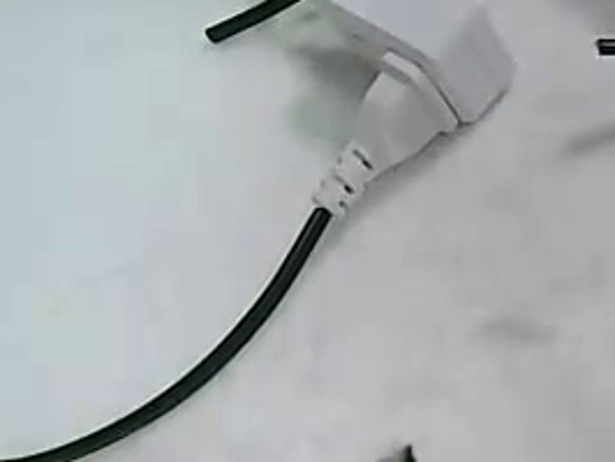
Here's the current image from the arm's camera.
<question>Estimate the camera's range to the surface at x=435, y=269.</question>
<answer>20.9 cm</answer>
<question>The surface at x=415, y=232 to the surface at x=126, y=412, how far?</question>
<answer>7.1 cm</answer>
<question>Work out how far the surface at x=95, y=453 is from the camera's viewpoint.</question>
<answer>22.0 cm</answer>
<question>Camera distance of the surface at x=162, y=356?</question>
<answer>22.9 cm</answer>
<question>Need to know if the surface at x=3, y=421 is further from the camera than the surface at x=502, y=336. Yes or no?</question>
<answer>Yes</answer>
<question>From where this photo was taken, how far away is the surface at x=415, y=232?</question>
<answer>21.6 cm</answer>
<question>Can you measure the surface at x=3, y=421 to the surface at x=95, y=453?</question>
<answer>2.8 cm</answer>
